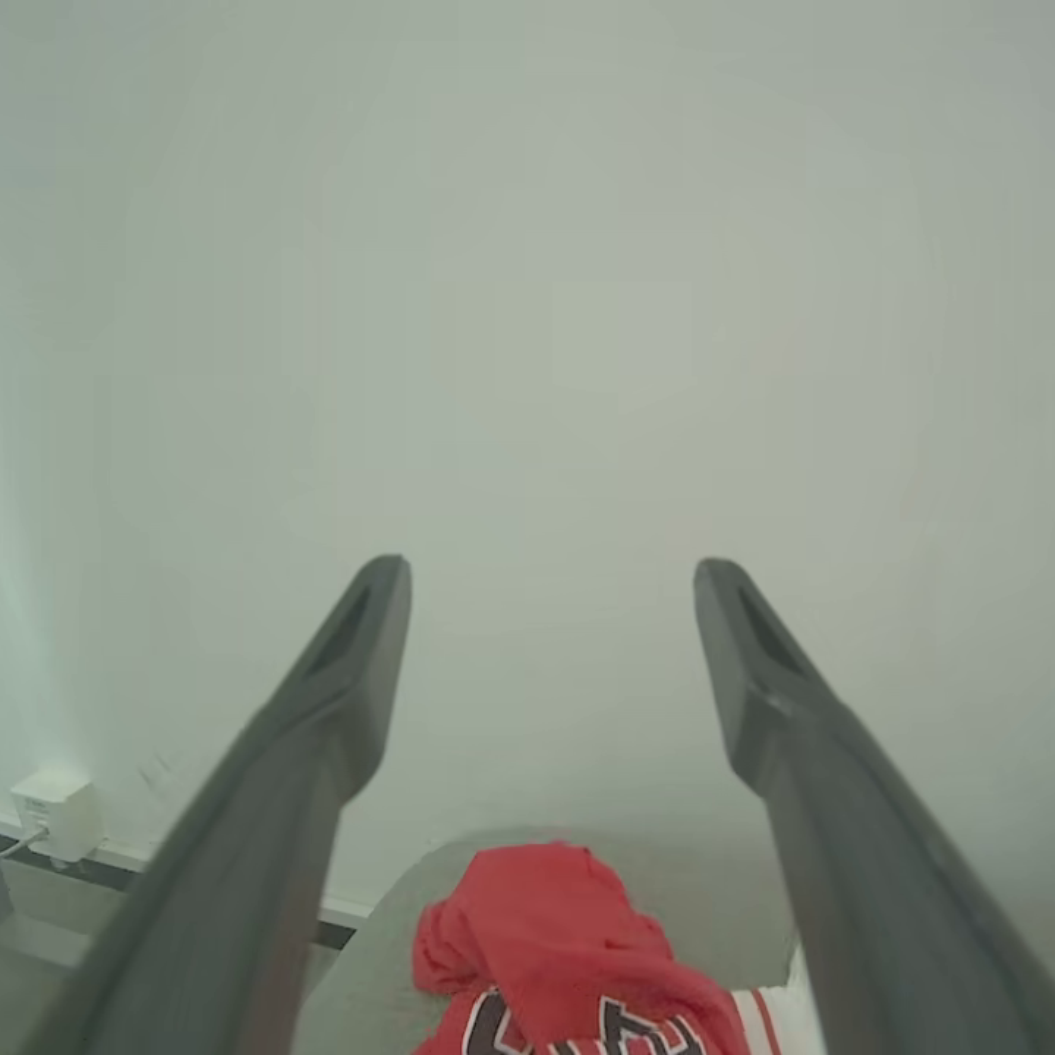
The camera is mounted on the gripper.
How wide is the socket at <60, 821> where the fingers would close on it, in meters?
Just about 0.094 meters.

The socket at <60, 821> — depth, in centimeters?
Around 83.5 centimeters.

